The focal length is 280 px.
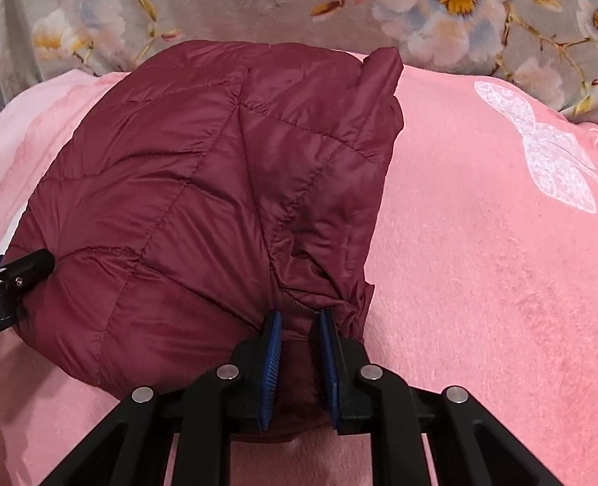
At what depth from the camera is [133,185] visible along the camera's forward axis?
113 millimetres

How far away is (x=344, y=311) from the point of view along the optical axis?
0.11 metres

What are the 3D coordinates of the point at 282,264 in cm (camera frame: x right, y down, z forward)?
(-0.7, 0.9, 11.5)

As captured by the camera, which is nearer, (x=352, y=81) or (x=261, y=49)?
(x=352, y=81)

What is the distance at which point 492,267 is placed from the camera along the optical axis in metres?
0.15

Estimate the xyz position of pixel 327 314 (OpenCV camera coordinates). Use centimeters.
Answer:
(1.1, 2.7, 10.5)

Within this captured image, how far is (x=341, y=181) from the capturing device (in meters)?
0.12

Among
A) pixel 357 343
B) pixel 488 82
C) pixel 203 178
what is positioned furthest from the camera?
pixel 488 82

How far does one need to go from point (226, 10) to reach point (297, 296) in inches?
17.07

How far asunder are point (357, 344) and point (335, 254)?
0.04m

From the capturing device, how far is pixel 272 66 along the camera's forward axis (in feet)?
0.49

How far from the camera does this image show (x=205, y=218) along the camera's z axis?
109mm

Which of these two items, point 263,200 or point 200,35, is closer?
point 263,200

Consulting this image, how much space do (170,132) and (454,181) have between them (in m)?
0.20

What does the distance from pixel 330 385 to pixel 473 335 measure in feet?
0.31

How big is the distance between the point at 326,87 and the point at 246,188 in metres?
0.07

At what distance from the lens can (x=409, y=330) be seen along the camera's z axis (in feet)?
0.42

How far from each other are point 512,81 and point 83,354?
0.62 m

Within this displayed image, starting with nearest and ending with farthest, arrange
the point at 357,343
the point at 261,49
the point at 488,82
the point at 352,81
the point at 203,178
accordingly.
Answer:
the point at 357,343, the point at 203,178, the point at 352,81, the point at 261,49, the point at 488,82

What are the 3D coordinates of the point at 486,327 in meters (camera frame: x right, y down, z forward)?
(0.101, 0.045, 0.123)

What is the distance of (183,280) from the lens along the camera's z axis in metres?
0.10

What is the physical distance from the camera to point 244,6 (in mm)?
301

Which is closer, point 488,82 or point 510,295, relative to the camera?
point 510,295
